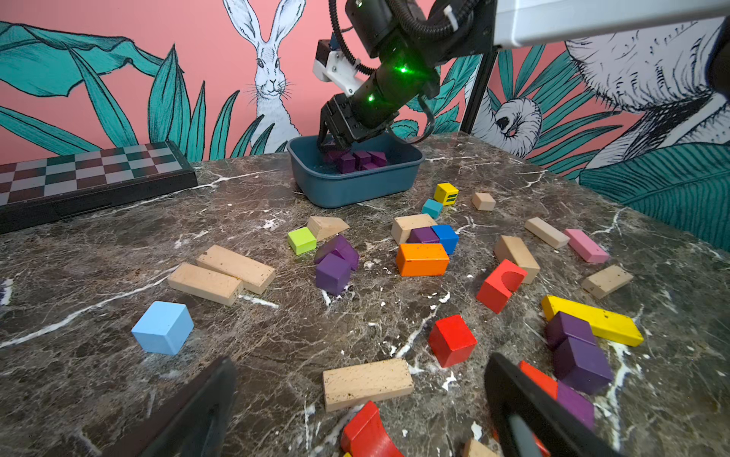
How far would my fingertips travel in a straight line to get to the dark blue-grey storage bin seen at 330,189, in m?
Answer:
0.328 metres
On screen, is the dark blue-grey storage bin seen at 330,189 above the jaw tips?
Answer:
yes
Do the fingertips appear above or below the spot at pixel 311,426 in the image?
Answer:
above
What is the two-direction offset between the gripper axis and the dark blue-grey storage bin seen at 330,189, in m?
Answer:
0.044 metres left / 0.052 metres down
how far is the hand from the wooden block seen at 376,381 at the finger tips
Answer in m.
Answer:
0.141 metres
